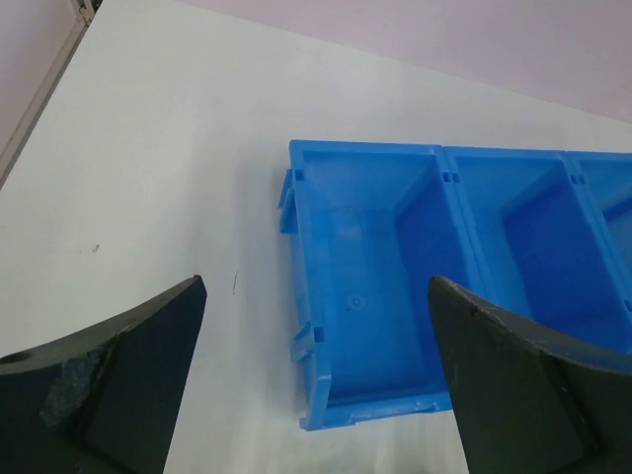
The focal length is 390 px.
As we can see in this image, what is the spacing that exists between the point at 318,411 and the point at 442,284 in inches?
7.77

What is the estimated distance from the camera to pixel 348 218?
1.463 ft

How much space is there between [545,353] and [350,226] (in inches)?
14.61

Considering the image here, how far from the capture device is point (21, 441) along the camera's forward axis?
2.48 inches

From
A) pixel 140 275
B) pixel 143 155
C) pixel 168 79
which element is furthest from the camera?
pixel 168 79

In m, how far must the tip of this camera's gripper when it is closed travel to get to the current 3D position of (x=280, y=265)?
0.265

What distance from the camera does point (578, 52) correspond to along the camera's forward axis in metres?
0.540

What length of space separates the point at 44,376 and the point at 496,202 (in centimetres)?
50.0

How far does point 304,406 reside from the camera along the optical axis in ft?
1.182

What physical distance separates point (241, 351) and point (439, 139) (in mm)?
382

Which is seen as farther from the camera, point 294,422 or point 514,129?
point 514,129

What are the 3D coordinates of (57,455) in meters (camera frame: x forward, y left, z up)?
(0.071, 0.049, -0.040)

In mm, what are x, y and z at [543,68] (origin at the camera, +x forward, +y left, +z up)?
(567, -333, 255)

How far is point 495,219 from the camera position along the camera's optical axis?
493 mm

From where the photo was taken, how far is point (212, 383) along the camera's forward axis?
0.351 metres

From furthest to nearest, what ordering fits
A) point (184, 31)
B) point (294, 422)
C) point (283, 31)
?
point (283, 31), point (184, 31), point (294, 422)

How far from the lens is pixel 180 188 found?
0.421m

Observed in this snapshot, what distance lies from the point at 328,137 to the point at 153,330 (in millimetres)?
420

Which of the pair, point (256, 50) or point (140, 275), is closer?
point (140, 275)

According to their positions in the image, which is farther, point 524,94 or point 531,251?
point 524,94

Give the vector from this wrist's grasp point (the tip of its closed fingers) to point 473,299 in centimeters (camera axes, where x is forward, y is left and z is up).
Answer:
(-3.3, -4.8, 0.0)

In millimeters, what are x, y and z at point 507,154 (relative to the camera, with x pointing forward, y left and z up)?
(392, -192, 87)

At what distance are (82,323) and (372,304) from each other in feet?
0.920

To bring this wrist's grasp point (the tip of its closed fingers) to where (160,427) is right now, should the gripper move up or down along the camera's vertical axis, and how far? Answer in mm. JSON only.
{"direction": "down", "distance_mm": 36}

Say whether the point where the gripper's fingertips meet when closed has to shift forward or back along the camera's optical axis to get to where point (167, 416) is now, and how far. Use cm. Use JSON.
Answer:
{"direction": "back", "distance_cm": 3.4}

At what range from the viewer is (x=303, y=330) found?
0.985 feet

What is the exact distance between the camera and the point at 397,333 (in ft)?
1.332
